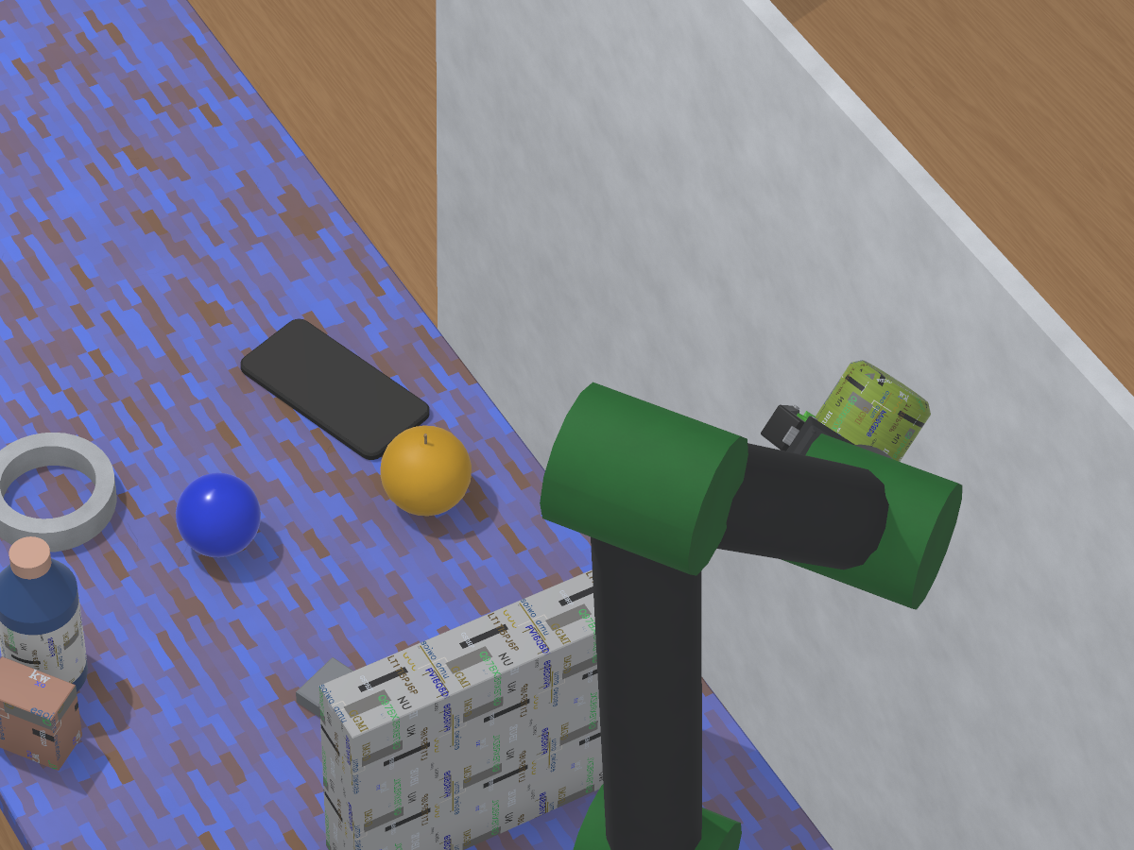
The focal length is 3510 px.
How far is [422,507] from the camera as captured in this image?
109.04 inches

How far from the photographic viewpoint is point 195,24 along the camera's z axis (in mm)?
3179

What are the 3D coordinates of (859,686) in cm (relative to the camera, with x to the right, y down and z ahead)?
(27.1, 24.2, 324.4)

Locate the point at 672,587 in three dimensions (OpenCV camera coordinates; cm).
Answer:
(6.1, 9.4, 203.0)

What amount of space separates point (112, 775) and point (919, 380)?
75.1 cm

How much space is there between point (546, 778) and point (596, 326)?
0.968 m

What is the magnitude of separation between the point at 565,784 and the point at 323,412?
0.429 m

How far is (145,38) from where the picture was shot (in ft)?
10.384

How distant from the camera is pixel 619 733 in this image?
2180 mm

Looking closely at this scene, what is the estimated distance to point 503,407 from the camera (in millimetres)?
3805

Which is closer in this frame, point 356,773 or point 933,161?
point 356,773

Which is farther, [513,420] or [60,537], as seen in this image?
[513,420]

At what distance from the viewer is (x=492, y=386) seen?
3.809m

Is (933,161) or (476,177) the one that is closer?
(476,177)

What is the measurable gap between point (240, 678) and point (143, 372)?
1.083ft

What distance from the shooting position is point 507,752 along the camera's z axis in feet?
8.298

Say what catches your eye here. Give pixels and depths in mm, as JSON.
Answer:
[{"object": "bottle", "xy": [42, 613], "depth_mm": 2594}]

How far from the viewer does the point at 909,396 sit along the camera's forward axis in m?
2.484
